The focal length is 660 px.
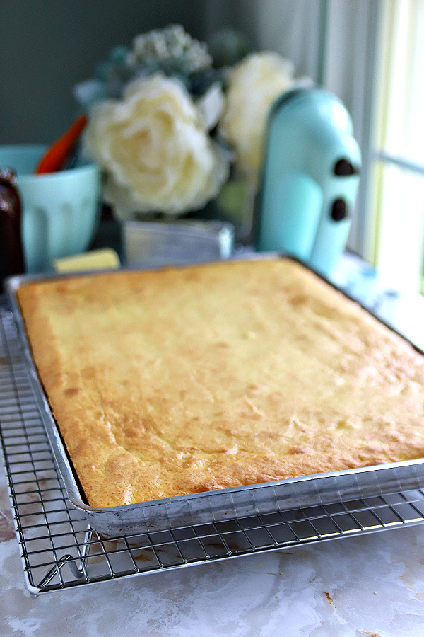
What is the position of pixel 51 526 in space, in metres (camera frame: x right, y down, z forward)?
(-0.15, 0.19, 0.61)

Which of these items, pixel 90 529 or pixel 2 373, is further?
pixel 2 373

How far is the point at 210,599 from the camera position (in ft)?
1.75

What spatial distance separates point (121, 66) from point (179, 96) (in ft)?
0.72

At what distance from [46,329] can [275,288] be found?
1.16 ft

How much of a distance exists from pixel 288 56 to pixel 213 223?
1.61 feet

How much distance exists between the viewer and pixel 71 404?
695 millimetres

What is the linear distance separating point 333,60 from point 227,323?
2.44ft

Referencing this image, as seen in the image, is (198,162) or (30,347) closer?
(30,347)

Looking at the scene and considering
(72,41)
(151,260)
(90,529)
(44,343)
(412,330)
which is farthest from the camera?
(72,41)

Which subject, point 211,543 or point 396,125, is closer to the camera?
point 211,543

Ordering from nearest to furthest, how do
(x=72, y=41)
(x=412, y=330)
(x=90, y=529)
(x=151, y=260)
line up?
(x=90, y=529) < (x=412, y=330) < (x=151, y=260) < (x=72, y=41)

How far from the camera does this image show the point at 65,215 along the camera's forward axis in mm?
1179

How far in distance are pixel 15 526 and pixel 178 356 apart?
0.33 meters

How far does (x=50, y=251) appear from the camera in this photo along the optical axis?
1.18m

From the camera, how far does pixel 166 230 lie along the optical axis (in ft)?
3.86

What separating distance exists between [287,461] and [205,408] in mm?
132

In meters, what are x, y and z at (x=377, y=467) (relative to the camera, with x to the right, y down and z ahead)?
(0.14, 0.13, 0.56)

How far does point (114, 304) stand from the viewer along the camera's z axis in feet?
3.18

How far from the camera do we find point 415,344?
0.81 m

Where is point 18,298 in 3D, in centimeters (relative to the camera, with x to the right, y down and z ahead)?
(-29, -3, 98)

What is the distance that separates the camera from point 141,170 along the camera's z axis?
4.04 feet

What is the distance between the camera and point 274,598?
53 cm
